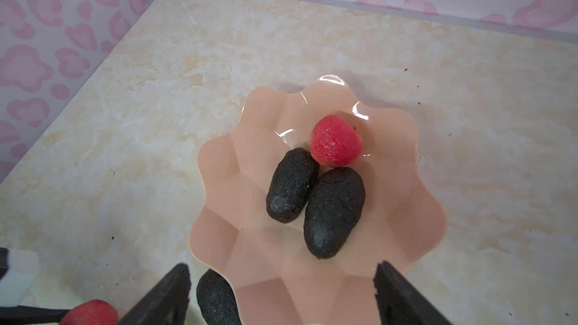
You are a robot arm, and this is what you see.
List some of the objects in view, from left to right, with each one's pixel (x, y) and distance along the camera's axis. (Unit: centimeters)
- dark oval object: [293, 179]; 24.3 cm
- dark oval object: [335, 203]; 21.9 cm

